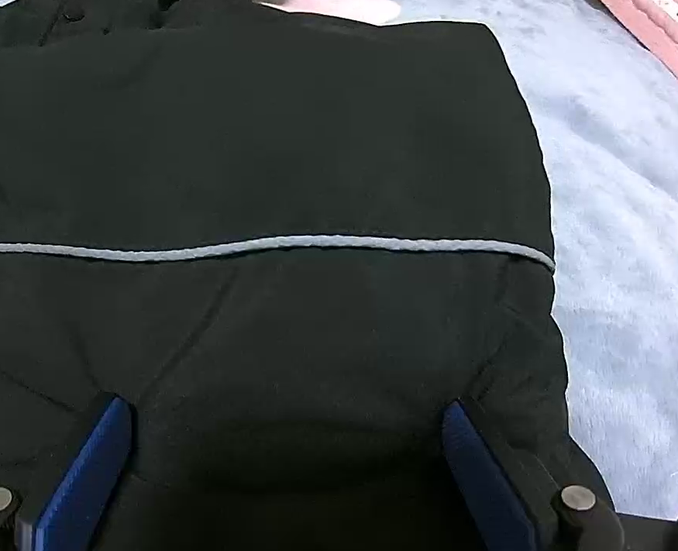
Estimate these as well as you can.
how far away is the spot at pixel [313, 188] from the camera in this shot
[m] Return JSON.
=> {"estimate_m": 0.135}
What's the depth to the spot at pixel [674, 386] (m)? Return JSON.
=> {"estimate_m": 0.137}
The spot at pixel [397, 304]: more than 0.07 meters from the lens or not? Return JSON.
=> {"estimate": true}
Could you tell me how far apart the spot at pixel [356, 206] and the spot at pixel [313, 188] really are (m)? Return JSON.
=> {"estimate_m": 0.013}
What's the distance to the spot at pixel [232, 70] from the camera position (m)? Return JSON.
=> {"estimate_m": 0.154}
